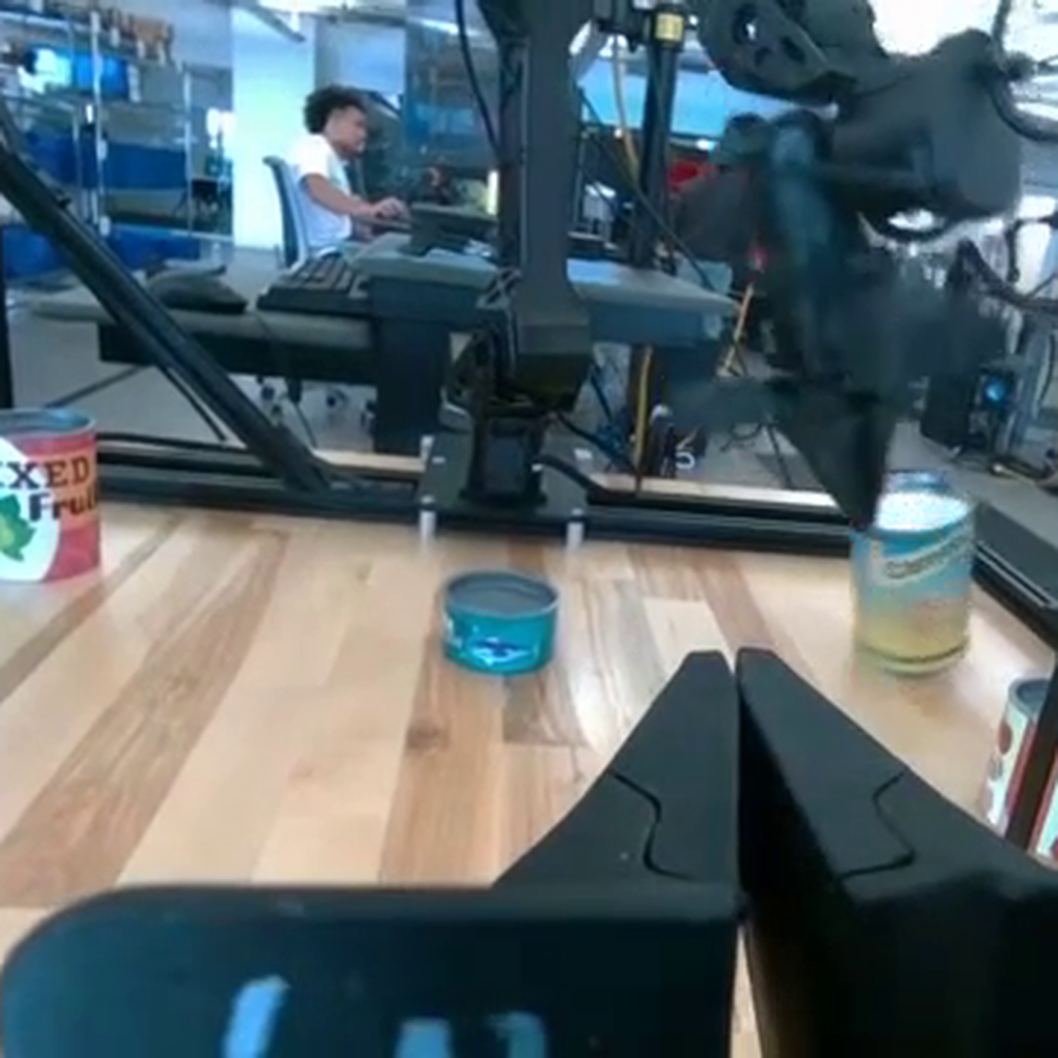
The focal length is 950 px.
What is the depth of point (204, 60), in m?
3.69
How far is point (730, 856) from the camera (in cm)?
6.2
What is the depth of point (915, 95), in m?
0.41
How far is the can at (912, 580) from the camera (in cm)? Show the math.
Real size ≈ 11.8 cm
Opposite edges: (912, 474), (912, 671)
Apparent size = 671 − 474 = 197 px
Depth = focal length × real size ÷ apparent size = 950 × 11.8 ÷ 197 = 56.9 cm
